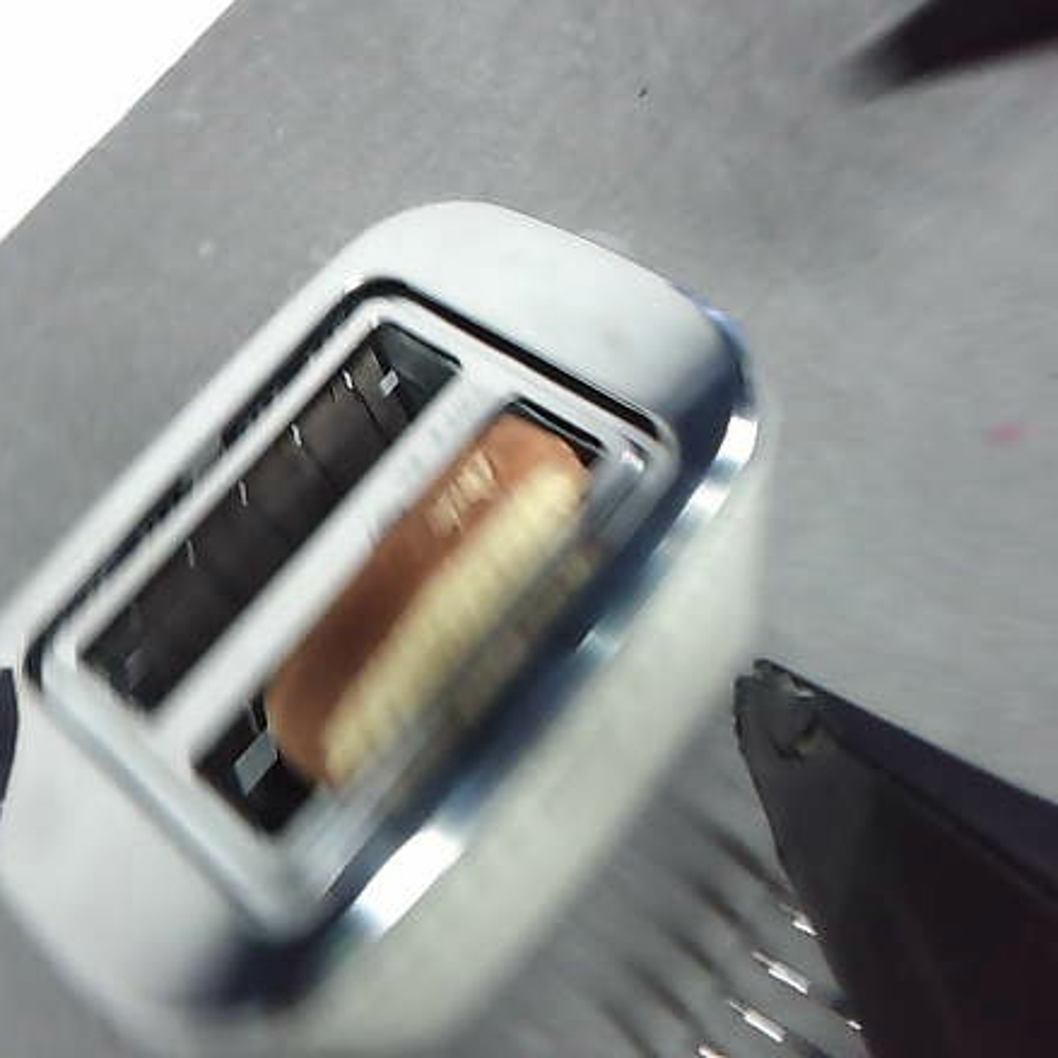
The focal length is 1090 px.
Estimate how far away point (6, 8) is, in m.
0.599
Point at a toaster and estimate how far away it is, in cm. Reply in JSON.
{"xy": [654, 362], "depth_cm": 30.5}
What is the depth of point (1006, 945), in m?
0.087
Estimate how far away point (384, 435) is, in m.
0.346
